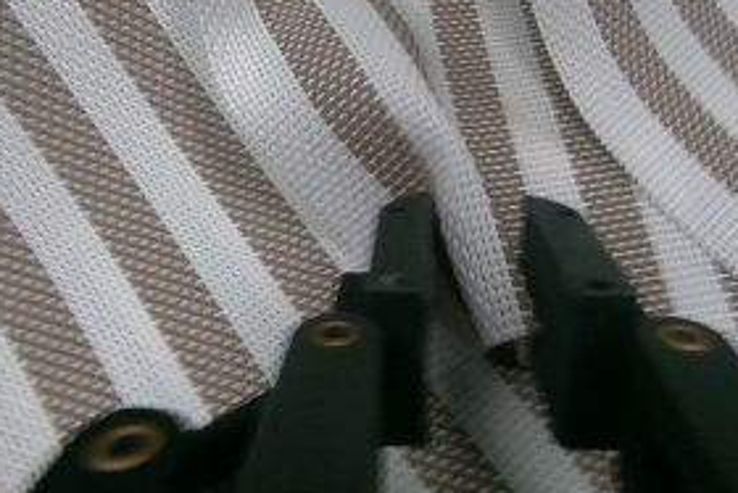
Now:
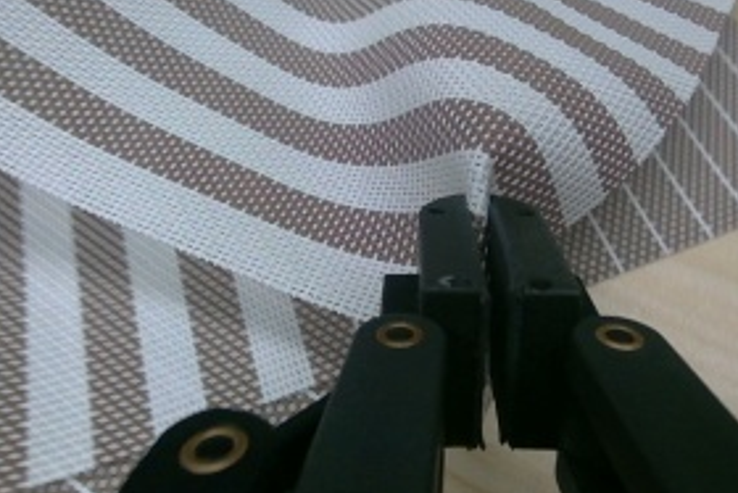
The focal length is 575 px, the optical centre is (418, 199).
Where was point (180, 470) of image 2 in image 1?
on the gripper
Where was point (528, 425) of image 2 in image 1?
on the gripper
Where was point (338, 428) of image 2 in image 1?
on the gripper
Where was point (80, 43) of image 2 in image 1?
out of view
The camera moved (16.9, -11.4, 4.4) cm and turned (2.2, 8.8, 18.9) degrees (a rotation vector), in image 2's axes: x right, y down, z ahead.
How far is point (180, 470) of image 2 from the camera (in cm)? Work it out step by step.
Same point in image 1: it moves with the camera, so can't triangulate
Estimated depth ≈ 5.3 cm
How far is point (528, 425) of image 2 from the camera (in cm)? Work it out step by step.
Same point in image 1: it moves with the camera, so can't triangulate
Estimated depth ≈ 7.7 cm
